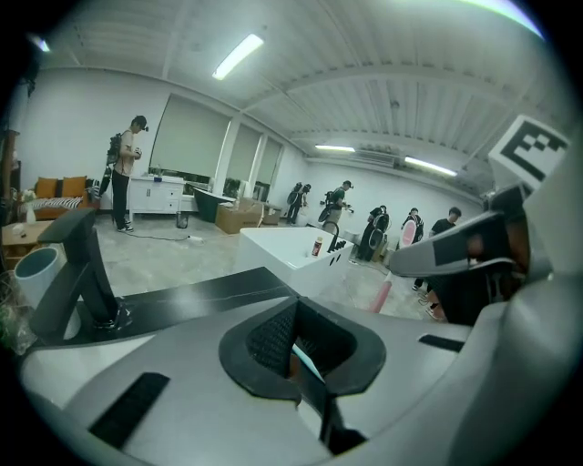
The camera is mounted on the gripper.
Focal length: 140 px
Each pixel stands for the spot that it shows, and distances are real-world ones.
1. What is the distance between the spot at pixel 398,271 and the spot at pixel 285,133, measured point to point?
179.6 inches
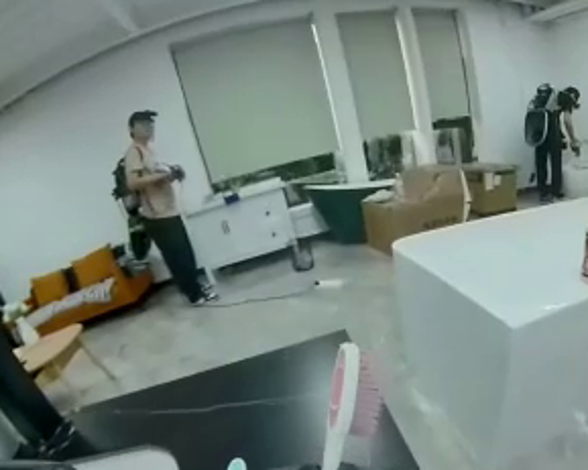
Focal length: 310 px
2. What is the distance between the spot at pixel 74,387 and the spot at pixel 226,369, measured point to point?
91.9 inches
